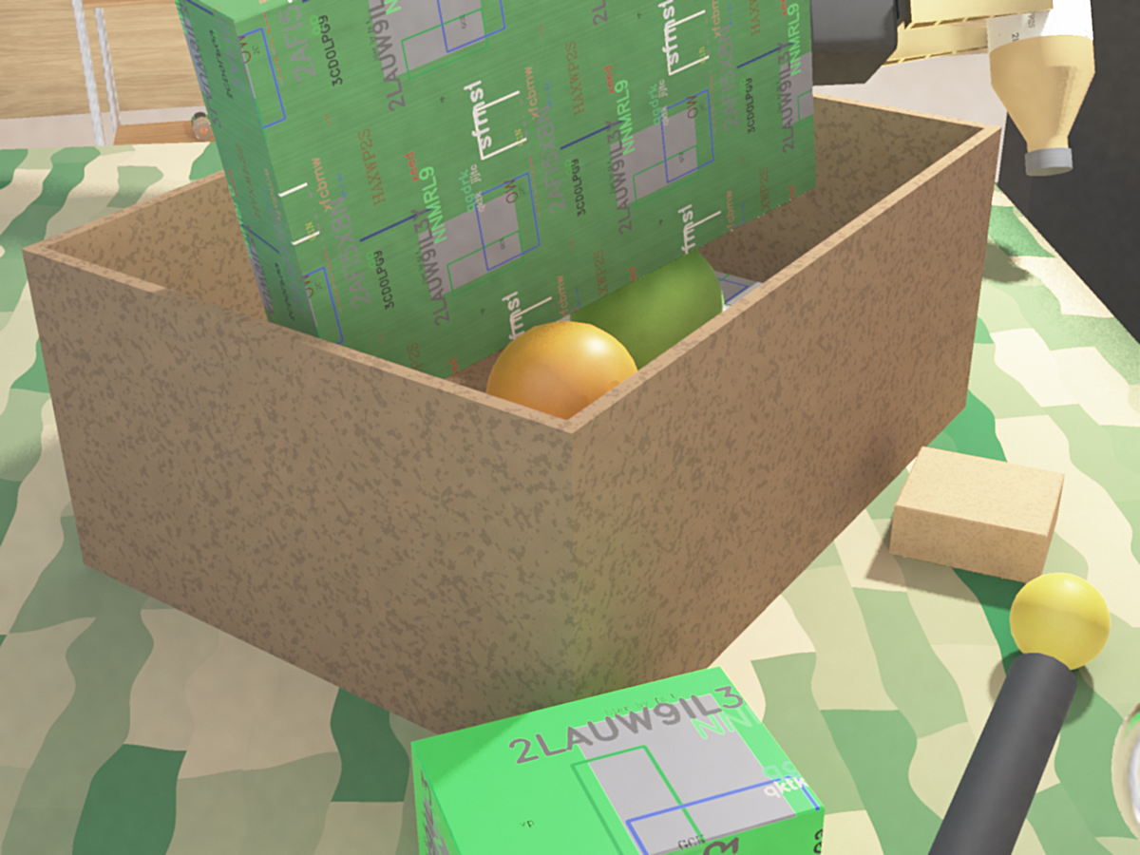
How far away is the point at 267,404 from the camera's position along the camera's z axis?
636mm

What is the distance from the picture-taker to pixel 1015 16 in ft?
3.388

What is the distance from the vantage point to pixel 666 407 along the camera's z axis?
59.5 cm

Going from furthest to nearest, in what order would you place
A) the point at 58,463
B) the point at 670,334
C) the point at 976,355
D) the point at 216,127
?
the point at 976,355, the point at 58,463, the point at 670,334, the point at 216,127

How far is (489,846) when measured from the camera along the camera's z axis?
0.517 meters

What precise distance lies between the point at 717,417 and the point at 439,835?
0.204m

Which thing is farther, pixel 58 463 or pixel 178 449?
pixel 58 463

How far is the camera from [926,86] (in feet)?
12.866

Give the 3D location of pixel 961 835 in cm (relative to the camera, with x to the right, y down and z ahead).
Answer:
(11.4, 11.9, 45.2)

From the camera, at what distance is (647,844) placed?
517mm

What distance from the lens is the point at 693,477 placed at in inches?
24.88

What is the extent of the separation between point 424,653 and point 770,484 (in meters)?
0.175

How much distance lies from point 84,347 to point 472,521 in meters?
0.221

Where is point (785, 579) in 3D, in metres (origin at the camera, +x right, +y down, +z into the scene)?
(0.104, 0.073, 0.747)

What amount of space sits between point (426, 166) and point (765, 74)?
7.43 inches

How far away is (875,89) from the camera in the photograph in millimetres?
3905

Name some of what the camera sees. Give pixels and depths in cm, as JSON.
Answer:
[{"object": "bottle", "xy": [1043, 77], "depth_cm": 102.6}, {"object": "ball", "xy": [1060, 619], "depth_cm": 67.0}]

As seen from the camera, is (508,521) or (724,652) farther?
(724,652)
